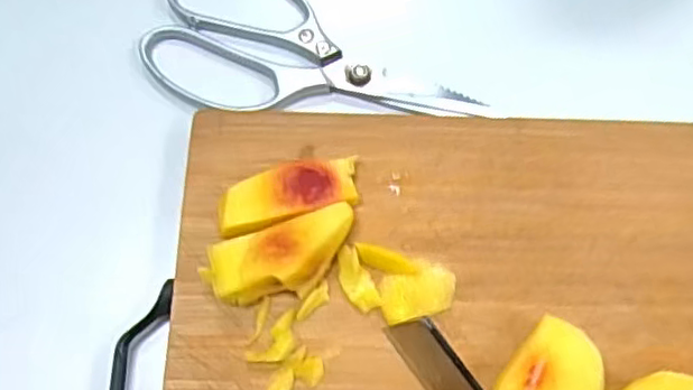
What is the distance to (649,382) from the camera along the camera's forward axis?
0.31 metres

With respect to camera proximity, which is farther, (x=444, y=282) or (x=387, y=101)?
(x=387, y=101)

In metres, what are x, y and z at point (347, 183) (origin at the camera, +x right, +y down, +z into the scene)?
(0.000, -0.006, 0.350)

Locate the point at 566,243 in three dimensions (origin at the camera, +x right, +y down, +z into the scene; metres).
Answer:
(0.110, 0.024, 0.353)

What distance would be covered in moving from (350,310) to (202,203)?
9.4 cm

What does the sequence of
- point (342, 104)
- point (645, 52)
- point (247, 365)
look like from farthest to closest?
1. point (645, 52)
2. point (342, 104)
3. point (247, 365)

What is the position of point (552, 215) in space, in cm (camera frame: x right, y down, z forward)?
(10.4, 1.0, 35.7)

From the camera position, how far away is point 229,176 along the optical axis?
36.7 centimetres

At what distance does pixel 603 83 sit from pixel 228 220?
0.806ft

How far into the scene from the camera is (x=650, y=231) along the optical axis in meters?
0.35

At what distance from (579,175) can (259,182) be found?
16.2 centimetres

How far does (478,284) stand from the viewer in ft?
1.15

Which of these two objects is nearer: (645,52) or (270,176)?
(270,176)

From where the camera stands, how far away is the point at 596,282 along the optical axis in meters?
0.35

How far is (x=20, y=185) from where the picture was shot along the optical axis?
386mm

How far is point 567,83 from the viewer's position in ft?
1.42

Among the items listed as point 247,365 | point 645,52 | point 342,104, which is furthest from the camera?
point 645,52

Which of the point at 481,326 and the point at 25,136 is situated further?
the point at 25,136

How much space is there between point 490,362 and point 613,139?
0.13 meters

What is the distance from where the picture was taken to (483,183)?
14.27 inches

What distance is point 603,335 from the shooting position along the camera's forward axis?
0.34m

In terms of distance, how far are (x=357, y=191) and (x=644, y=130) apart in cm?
15.6

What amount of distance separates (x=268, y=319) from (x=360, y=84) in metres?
0.14
